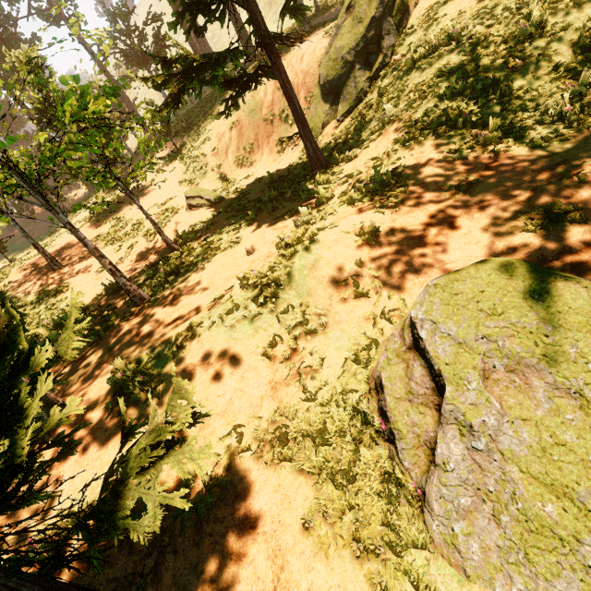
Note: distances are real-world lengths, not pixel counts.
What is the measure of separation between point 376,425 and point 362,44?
14.4 meters

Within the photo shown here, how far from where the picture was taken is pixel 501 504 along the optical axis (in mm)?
2541

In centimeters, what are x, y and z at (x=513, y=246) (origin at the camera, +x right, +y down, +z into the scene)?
(365, -83, 494)

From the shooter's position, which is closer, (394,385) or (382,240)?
(394,385)

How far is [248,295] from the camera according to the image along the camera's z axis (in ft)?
20.2

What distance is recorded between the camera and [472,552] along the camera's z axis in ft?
8.36

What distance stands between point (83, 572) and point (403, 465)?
444cm

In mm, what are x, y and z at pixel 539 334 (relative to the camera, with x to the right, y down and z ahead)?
(2284, 367, 2764)

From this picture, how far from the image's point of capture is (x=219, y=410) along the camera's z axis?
4895 millimetres

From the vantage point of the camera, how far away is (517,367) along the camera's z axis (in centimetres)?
280

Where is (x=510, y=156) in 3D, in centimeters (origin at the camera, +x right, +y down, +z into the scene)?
(490, -317, 674)

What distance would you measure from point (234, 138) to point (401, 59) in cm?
1031

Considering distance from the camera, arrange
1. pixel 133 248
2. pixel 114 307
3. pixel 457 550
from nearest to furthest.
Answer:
pixel 457 550 < pixel 114 307 < pixel 133 248

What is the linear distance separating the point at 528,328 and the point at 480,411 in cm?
92

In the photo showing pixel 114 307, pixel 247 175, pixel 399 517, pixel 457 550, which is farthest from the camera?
pixel 247 175

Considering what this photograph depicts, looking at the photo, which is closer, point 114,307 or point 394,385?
point 394,385

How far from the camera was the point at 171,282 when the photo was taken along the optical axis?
9117 mm

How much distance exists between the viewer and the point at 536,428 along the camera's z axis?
2.58 m

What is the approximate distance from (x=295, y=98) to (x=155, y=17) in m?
26.2

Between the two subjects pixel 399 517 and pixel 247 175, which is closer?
pixel 399 517

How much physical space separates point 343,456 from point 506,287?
2.63 metres

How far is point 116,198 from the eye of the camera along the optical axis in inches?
900

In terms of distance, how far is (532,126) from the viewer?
714cm
